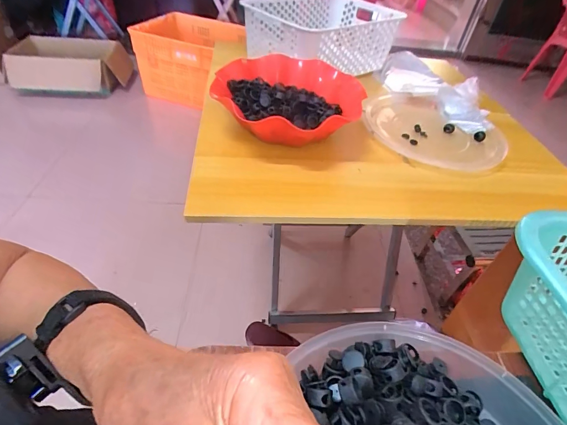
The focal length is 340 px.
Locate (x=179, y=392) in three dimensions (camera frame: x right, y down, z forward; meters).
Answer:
(-0.040, 0.069, 0.129)

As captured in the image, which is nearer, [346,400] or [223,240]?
[346,400]

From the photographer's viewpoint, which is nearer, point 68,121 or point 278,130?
point 278,130

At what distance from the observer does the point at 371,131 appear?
54.8 centimetres

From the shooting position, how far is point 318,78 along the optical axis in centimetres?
61.4

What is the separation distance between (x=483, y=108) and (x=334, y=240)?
0.597 metres

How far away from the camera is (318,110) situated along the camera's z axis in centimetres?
51.0

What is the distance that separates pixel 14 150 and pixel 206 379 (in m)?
1.915

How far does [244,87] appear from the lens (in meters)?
0.508

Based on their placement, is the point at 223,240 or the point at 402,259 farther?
the point at 223,240

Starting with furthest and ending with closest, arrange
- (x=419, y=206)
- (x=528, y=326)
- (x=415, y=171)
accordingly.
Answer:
(x=415, y=171) → (x=419, y=206) → (x=528, y=326)

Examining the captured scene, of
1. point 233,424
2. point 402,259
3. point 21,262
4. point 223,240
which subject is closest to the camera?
point 233,424

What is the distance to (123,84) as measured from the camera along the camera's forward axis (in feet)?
5.261

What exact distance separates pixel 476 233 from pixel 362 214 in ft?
1.990

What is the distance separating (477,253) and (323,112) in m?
0.631

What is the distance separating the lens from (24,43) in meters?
1.446

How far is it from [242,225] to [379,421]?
96.3 centimetres

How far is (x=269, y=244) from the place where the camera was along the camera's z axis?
3.787ft

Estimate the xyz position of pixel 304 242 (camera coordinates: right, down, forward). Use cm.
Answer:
(7.2, 10.2, 113.7)

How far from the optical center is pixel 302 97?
1.677ft

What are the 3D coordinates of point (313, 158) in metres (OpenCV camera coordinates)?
(0.044, -0.080, 0.503)

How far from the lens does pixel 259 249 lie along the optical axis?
119.5 cm

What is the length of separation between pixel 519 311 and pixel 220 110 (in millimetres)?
458
